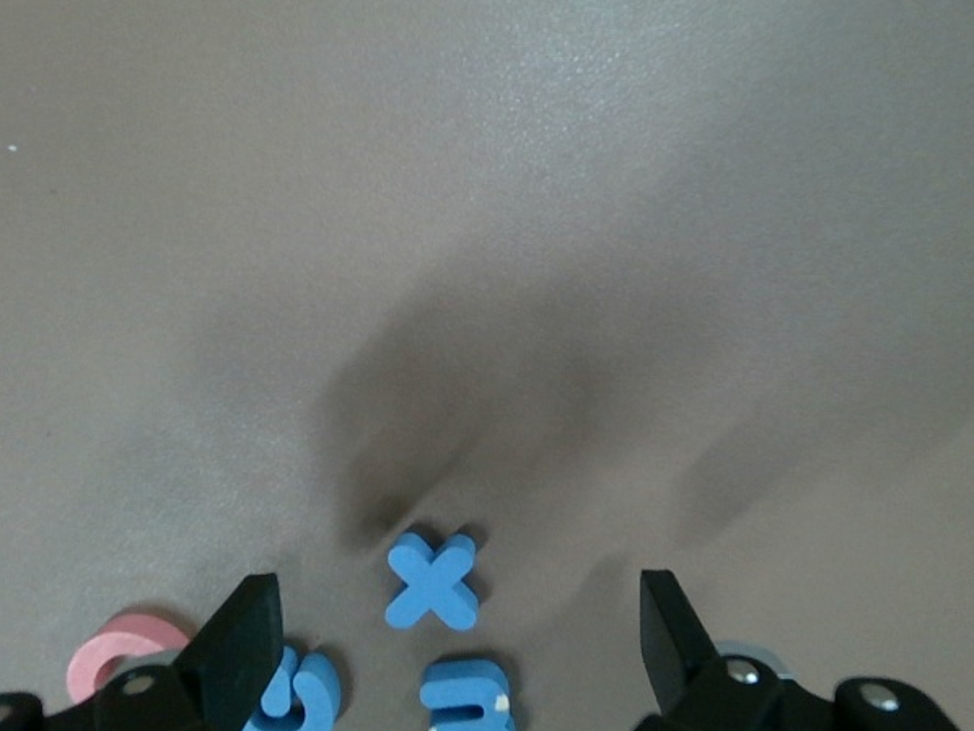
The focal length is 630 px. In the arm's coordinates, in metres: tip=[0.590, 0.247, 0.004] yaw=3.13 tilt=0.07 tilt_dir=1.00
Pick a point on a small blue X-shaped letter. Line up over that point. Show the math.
Small blue X-shaped letter: pixel (435, 573)
Going straight down, the gripper lands at: (461, 580)
Offset right in the image ≈ -0.007 m
Offset up in the image ≈ 0.002 m
Image right, in the arm's axes = (cos(yaw), sin(yaw)) = (cos(3.13), sin(3.13)) = (-1.000, 0.012)
Image up, in the arm's axes = (-sin(yaw), cos(yaw)) = (-0.012, -1.000)
Move = offset right × image right + offset up × image up = -0.007 × (-1.000, 0.012) + 0.002 × (-0.012, -1.000) = (0.007, -0.002) m
New position = tip + move = (0.590, 0.247) + (0.007, -0.002) = (0.597, 0.245) m
Distance to move = √(0.007² + (-0.002)²) = 0.007 m
Lined up to begin with (within 0.02 m)? 0.007 < 0.02, so yes
